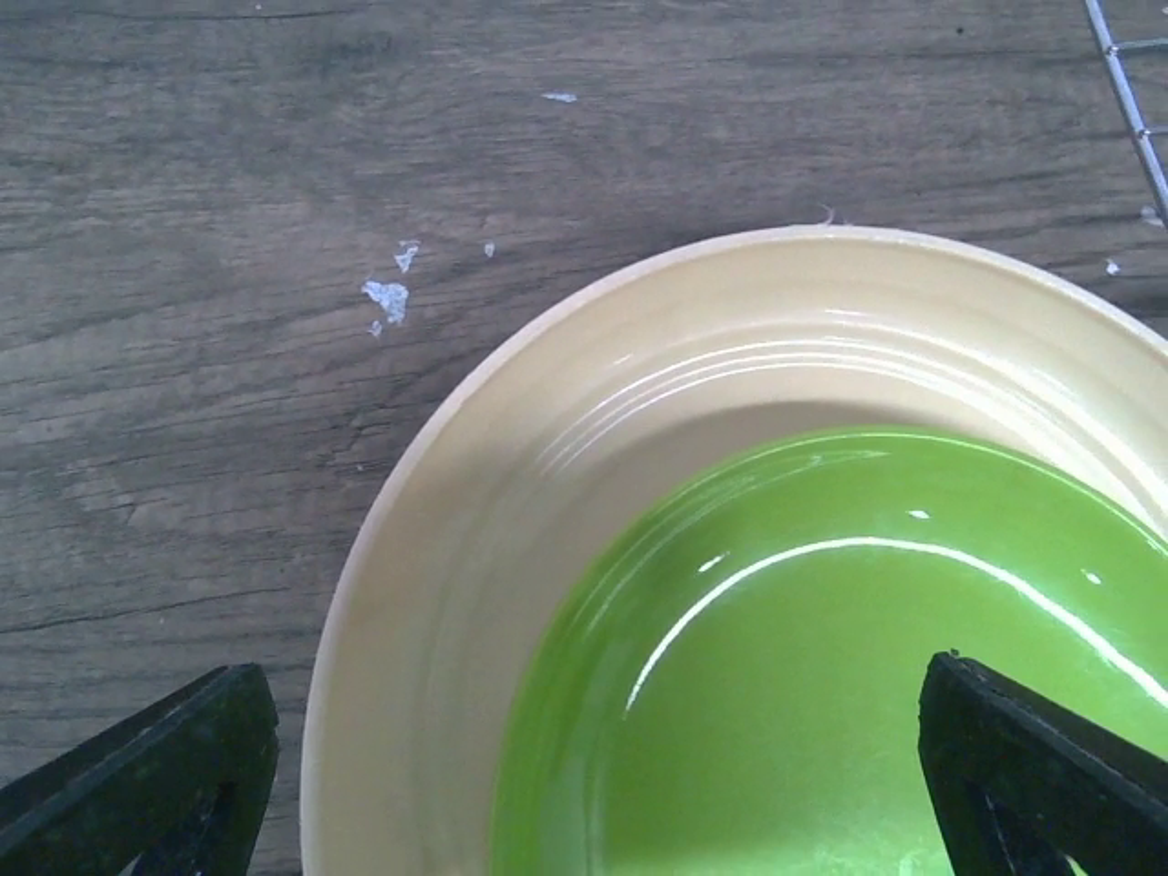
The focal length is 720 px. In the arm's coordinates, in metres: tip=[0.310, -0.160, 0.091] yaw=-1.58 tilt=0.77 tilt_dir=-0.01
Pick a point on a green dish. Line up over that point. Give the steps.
Green dish: at (716, 707)
Where the gripper would land: (595, 701)
Offset right in the image ≈ 0.026 m
Offset up in the image ≈ -0.002 m
Image right, in the arm's axes = (cos(yaw), sin(yaw)) = (cos(-1.58), sin(-1.58)) = (-0.009, -1.000)
Image up, in the arm's axes = (-sin(yaw), cos(yaw)) = (1.000, -0.009)
Move = offset right × image right + offset up × image up = 0.026 × (-0.009, -1.000) + (-0.002) × (1.000, -0.009) = (-0.002, -0.026) m
Goal = tip + move = (0.310, -0.160) + (-0.002, -0.026) = (0.308, -0.186) m
Length of the move = √((-0.002)² + (-0.026)²) = 0.026 m
Lined up already (within 0.02 m)? 0.026 ≥ 0.02, so no
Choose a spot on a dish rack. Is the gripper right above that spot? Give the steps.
Dish rack: at (1117, 53)
Where the gripper would land: (595, 701)
Offset right in the image ≈ 0.171 m
Offset up in the image ≈ 0.196 m
Image right, in the arm's axes = (cos(yaw), sin(yaw)) = (cos(-1.58), sin(-1.58)) = (-0.009, -1.000)
Image up, in the arm's axes = (-sin(yaw), cos(yaw)) = (1.000, -0.009)
Move = offset right × image right + offset up × image up = 0.171 × (-0.009, -1.000) + 0.196 × (1.000, -0.009) = (0.194, -0.173) m
Goal = tip + move = (0.310, -0.160) + (0.194, -0.173) = (0.504, -0.333) m
Length of the move = √(0.194² + (-0.173)²) = 0.260 m
Lined up (within 0.02 m)? 0.260 ≥ 0.02, so no
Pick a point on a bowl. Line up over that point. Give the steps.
Bowl: at (727, 345)
Where the gripper would land: (595, 701)
Offset right in the image ≈ 0.027 m
Offset up in the image ≈ 0.068 m
Image right, in the arm's axes = (cos(yaw), sin(yaw)) = (cos(-1.58), sin(-1.58)) = (-0.009, -1.000)
Image up, in the arm's axes = (-sin(yaw), cos(yaw)) = (1.000, -0.009)
Move = offset right × image right + offset up × image up = 0.027 × (-0.009, -1.000) + 0.068 × (1.000, -0.009) = (0.068, -0.028) m
Goal = tip + move = (0.310, -0.160) + (0.068, -0.028) = (0.378, -0.188) m
Length of the move = √(0.068² + (-0.028)²) = 0.074 m
Lined up already (within 0.02 m)? 0.074 ≥ 0.02, so no
